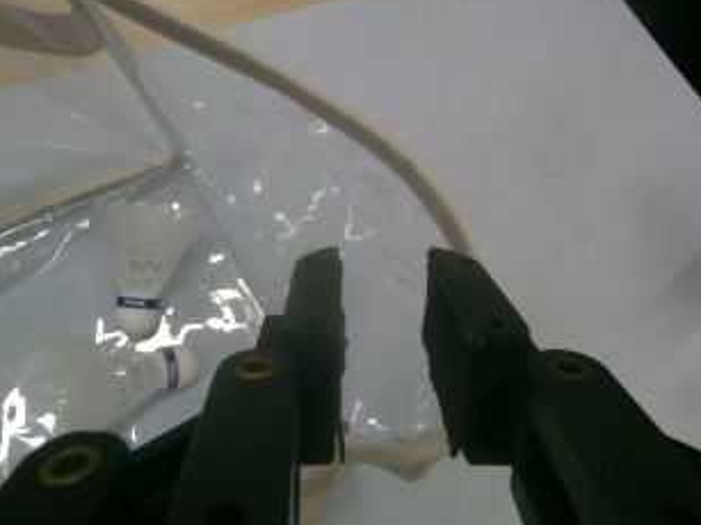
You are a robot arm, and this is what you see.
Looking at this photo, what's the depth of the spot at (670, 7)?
about 23.9 inches
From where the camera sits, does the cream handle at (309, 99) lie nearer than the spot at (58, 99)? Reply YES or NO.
YES
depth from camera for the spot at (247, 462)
about 2.1 inches
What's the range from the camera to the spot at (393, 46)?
about 17.7 inches
